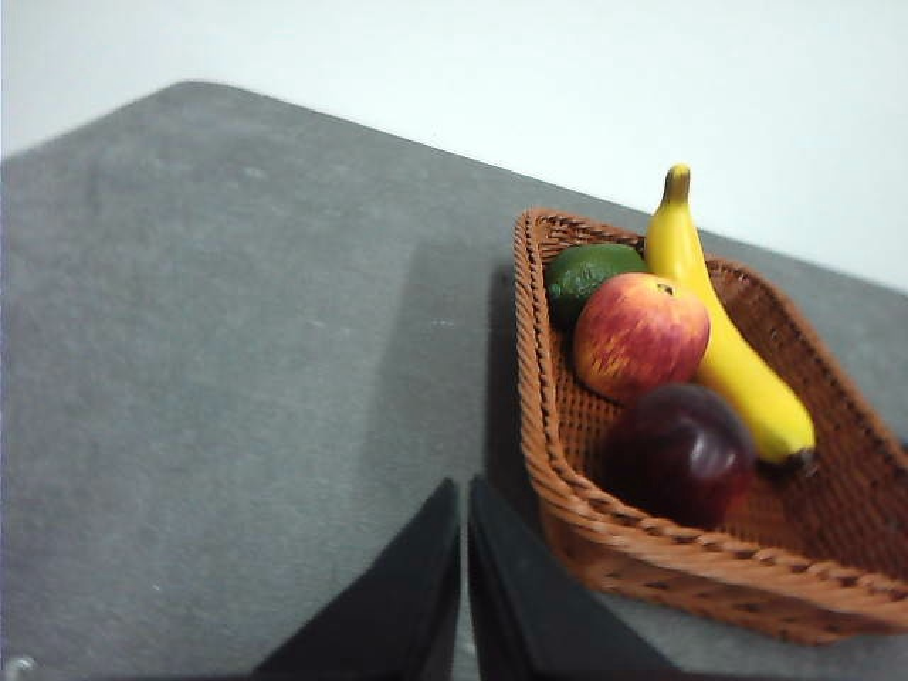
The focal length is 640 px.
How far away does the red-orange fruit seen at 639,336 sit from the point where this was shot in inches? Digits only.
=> 13.0
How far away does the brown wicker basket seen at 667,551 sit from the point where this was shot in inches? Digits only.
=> 8.5
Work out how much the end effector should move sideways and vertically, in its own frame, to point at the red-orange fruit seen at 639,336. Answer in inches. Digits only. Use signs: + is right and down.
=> [3.5, 1.7]
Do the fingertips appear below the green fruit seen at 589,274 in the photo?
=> yes
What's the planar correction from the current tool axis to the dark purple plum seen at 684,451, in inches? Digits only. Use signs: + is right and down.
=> [3.5, 2.5]
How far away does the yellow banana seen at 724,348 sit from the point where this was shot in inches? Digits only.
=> 14.8
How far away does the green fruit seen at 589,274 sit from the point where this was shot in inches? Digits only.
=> 15.3
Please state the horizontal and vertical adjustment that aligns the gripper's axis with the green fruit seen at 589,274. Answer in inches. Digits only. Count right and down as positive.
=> [2.9, 1.1]
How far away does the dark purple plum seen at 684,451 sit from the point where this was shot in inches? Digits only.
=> 10.4
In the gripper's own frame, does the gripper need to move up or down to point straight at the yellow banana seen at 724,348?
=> down
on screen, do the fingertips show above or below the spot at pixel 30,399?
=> below
